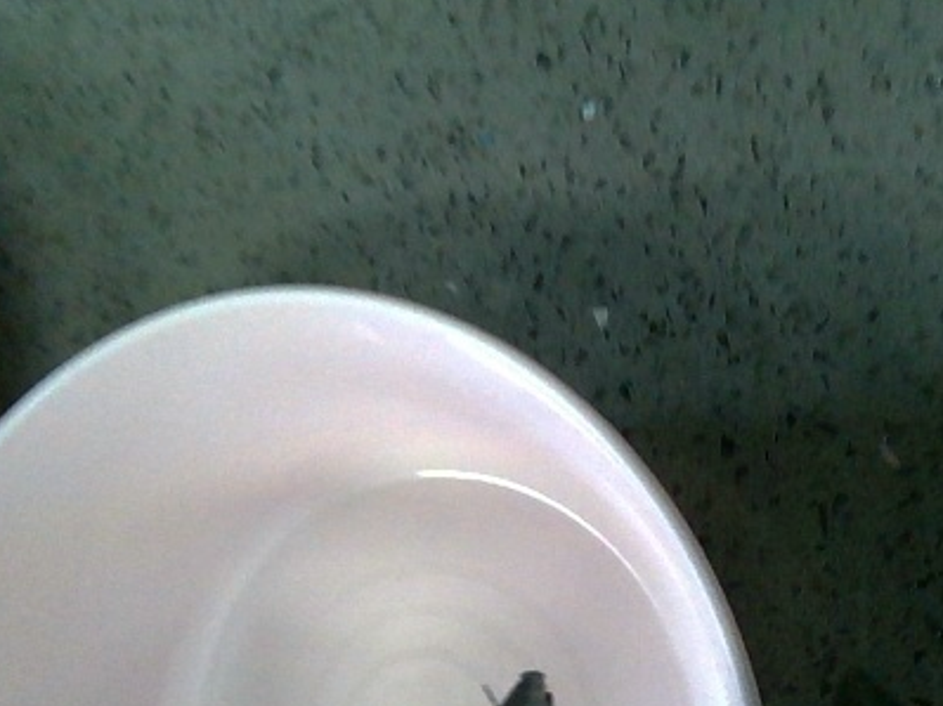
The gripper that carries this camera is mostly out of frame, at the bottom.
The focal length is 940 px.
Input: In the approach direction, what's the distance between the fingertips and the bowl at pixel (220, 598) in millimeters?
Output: 40 mm
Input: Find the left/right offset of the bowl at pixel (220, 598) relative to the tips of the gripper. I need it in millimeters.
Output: left: 68 mm
